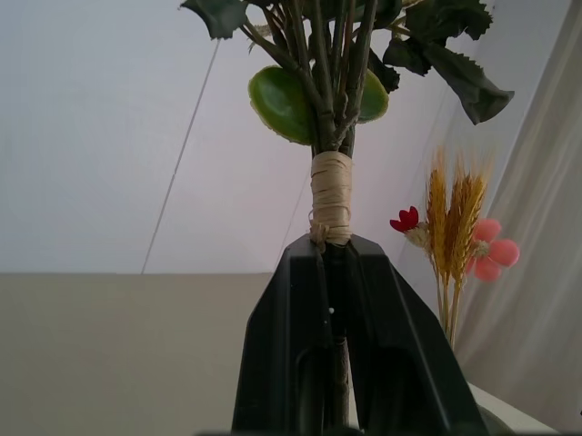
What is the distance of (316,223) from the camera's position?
0.096m

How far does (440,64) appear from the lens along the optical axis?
119 mm

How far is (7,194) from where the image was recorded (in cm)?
45.1

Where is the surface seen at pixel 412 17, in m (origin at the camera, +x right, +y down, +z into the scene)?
(0.041, -0.069, 0.119)

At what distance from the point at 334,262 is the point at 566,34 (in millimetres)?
1581

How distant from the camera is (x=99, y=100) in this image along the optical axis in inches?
19.78

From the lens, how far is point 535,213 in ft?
4.288

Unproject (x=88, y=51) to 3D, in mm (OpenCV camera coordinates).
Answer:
(-270, -228, 469)

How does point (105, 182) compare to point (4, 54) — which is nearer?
point (4, 54)

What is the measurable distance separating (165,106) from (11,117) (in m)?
0.216

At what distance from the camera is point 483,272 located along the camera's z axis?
0.899ft

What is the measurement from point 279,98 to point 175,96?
0.553m

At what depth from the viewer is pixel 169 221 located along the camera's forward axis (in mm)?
674

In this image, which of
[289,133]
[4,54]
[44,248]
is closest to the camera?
[289,133]

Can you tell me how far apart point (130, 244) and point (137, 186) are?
10.6 centimetres

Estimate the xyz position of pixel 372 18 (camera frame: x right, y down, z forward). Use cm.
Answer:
(2.4, -6.2, 10.7)

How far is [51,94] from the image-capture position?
17.85 inches

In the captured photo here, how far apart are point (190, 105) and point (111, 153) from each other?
0.528ft

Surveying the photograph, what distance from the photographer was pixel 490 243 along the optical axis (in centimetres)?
27.2

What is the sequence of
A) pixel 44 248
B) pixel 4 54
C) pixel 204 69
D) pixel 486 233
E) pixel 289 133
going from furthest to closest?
pixel 204 69
pixel 44 248
pixel 4 54
pixel 486 233
pixel 289 133

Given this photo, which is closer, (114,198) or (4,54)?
(4,54)

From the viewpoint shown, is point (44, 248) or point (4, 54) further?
point (44, 248)

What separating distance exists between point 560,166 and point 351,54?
4.921ft
